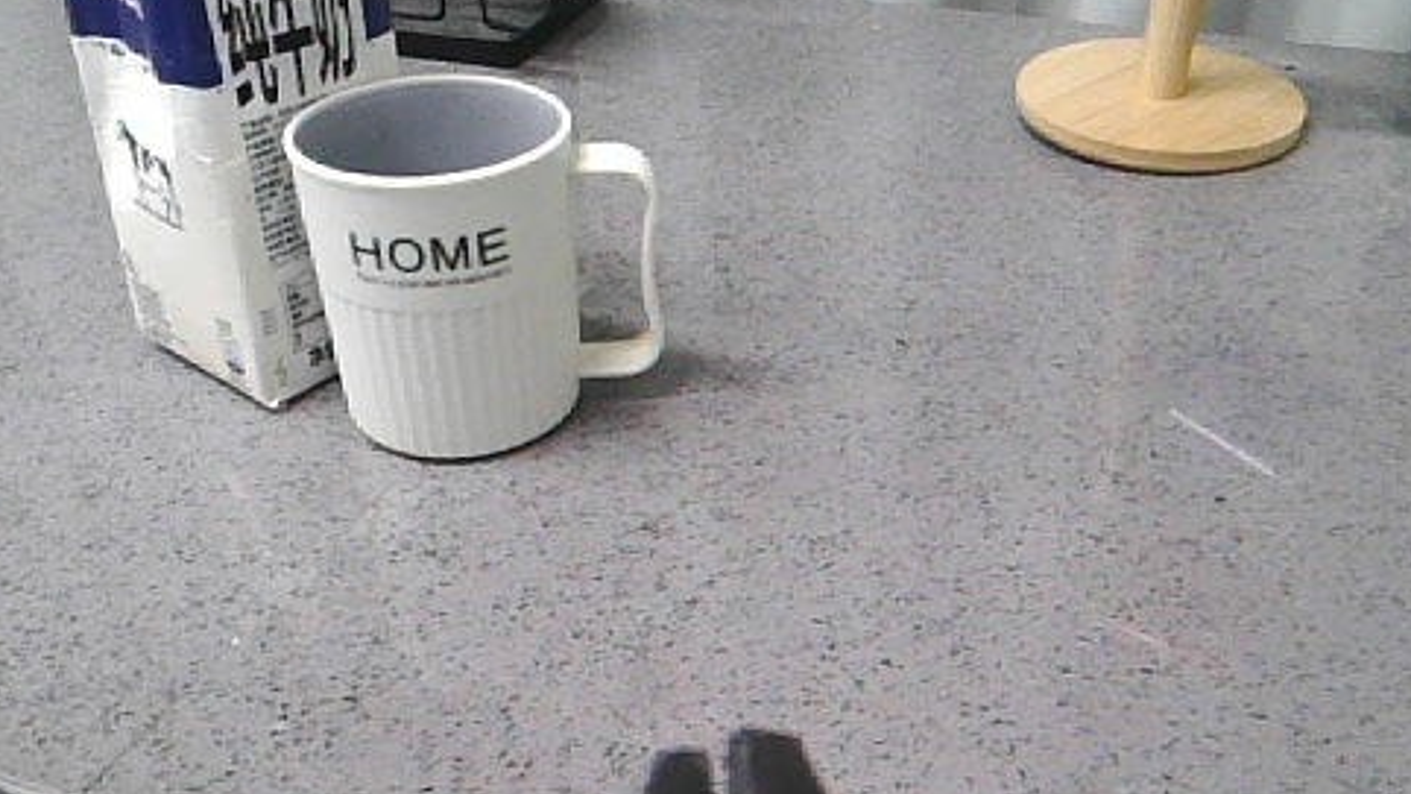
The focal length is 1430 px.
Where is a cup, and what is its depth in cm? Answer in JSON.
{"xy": [434, 180], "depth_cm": 36.3}
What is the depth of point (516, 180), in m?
0.37
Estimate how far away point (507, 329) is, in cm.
39.7
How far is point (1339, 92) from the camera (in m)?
0.65
